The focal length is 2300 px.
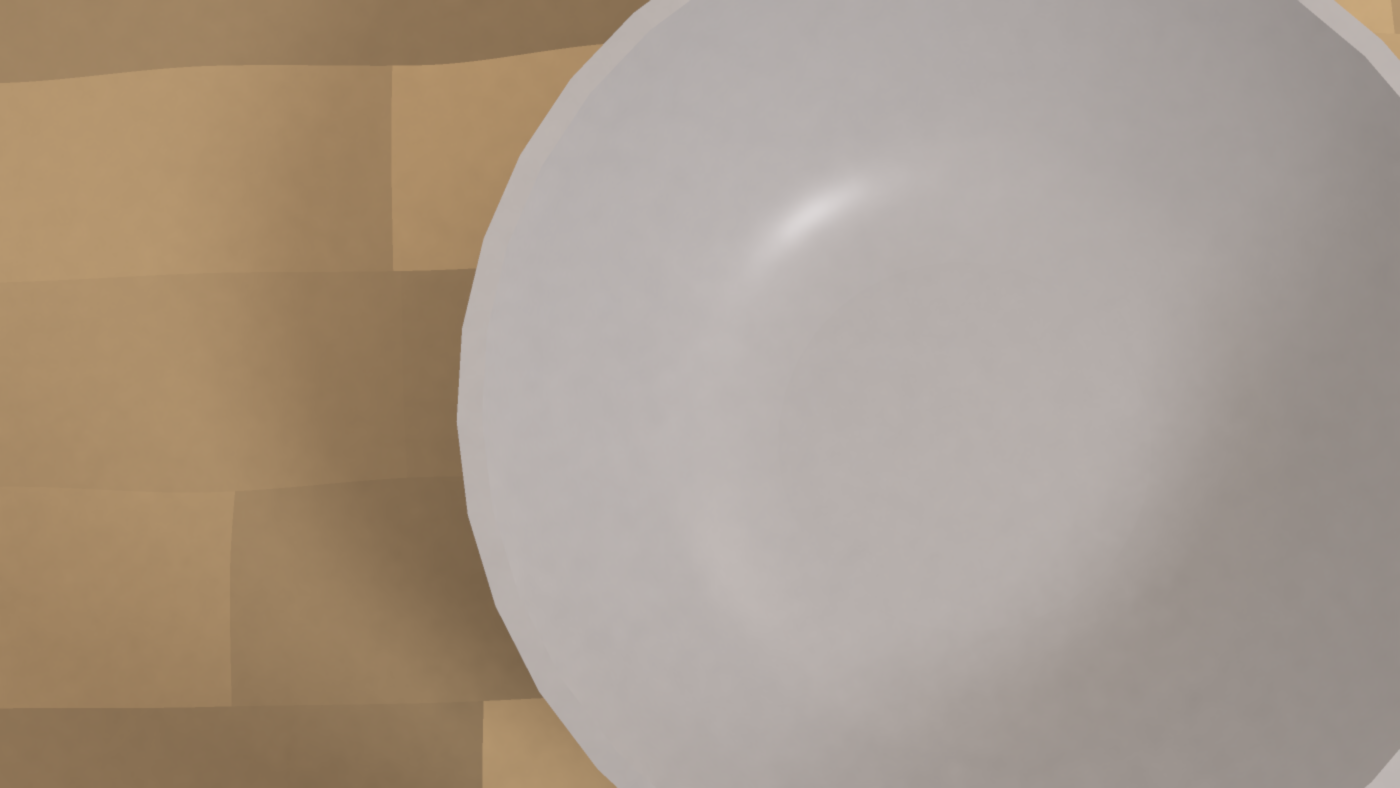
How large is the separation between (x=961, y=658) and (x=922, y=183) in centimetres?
6.5

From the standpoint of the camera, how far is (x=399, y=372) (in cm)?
32.0

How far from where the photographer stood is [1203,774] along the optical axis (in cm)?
29.0

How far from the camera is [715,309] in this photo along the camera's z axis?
1.030 ft

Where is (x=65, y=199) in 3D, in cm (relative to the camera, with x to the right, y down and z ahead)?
(-8.9, -2.7, 32.5)

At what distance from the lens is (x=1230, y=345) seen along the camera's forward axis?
313 millimetres

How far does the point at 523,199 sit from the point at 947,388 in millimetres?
70

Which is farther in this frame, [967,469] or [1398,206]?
[967,469]

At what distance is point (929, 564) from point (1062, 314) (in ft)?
0.129

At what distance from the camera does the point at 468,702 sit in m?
0.313

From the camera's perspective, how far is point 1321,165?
298 mm

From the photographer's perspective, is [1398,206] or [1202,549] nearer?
[1398,206]

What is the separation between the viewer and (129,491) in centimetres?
31.8

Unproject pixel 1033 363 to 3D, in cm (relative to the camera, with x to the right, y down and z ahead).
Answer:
(4.6, -0.4, 31.6)

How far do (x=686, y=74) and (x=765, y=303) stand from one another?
37 millimetres

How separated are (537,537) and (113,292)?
0.079 metres

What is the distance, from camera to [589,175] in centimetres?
29.2

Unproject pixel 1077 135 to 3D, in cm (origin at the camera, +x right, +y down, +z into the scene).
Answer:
(5.1, -3.5, 31.3)

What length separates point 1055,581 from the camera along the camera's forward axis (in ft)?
1.020

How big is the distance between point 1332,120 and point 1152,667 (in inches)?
2.95
